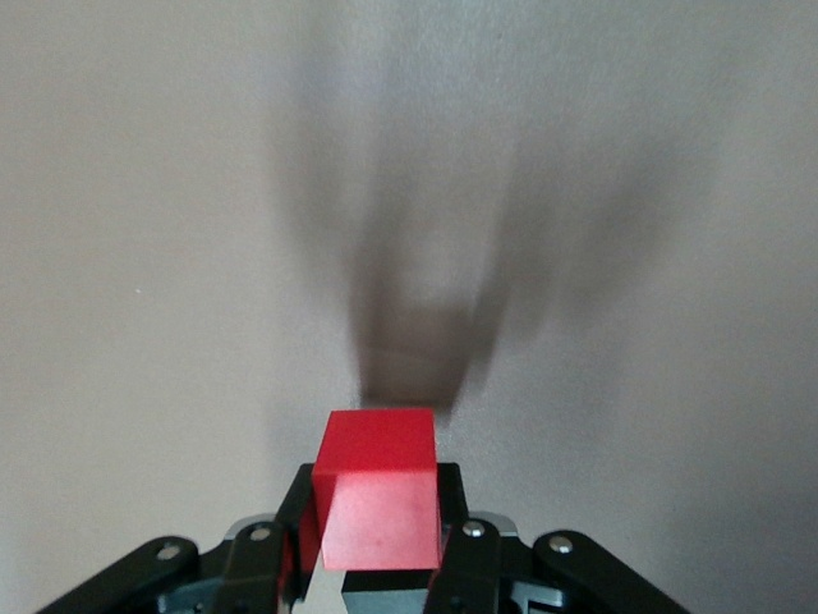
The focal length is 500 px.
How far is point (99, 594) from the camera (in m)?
0.095
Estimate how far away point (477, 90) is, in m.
0.150
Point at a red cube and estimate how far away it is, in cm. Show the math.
Location: (376, 466)
Opposite edges: (373, 409), (378, 569)
Apparent size = √((378 - 373)² + (569 - 409)²) = 160 px
Physical size ≈ 4.8 cm
Distance from the camera = focal length · physical size / apparent size = 500 · 4.8 / 160 = 15.0 cm
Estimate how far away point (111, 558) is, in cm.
24.4
